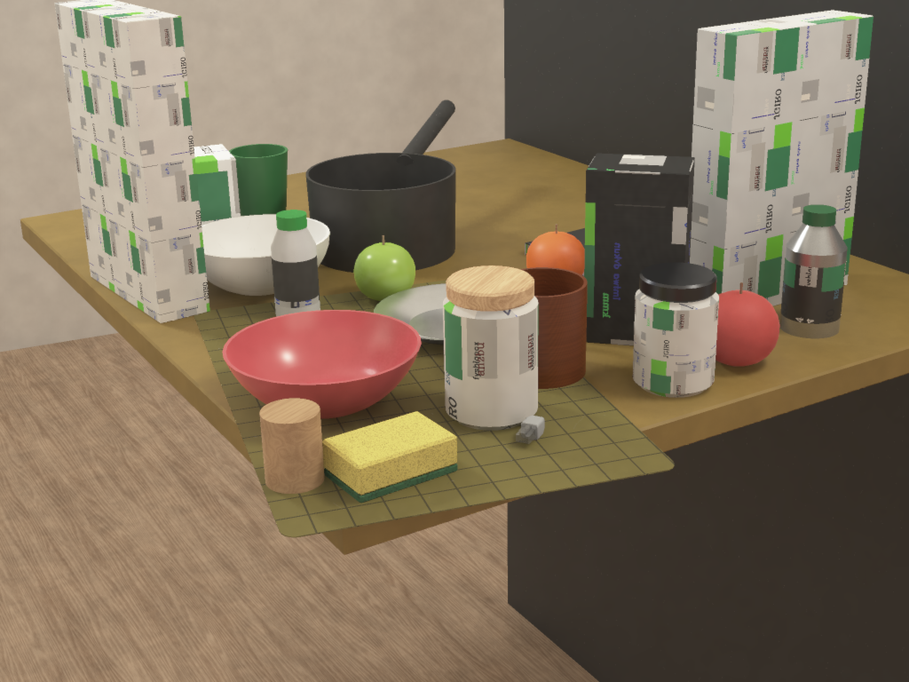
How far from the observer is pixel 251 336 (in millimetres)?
1145

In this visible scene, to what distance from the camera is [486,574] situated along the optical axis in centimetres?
243.6

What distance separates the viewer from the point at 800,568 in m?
1.64

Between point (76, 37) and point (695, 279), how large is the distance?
667 mm

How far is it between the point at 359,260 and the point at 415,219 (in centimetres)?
11.6

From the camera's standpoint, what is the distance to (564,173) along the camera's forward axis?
1812 mm

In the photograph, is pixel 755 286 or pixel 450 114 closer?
pixel 755 286

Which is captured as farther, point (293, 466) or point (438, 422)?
point (438, 422)

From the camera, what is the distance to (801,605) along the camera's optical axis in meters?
1.66

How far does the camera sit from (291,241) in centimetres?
127.1

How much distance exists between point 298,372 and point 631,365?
0.30m

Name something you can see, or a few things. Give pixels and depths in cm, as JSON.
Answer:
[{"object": "jar", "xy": [675, 329], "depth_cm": 108.5}, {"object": "plug", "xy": [530, 430], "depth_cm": 103.6}]

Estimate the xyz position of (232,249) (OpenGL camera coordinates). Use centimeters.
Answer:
(-24.7, 10.1, -144.3)

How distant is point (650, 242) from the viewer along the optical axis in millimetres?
1182

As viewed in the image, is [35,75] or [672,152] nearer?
[672,152]

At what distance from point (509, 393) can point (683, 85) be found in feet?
2.43

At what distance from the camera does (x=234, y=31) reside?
3469 millimetres

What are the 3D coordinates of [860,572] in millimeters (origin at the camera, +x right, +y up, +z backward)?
(485, -276, -1553)
